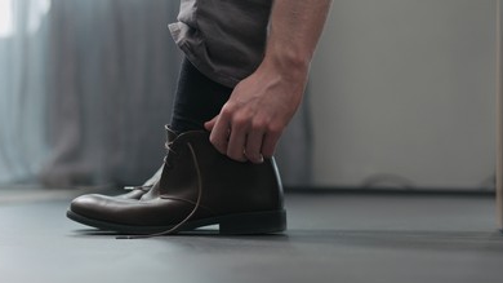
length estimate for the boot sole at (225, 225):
30 cm
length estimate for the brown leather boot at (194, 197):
29 cm
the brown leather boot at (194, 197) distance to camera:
177 cm
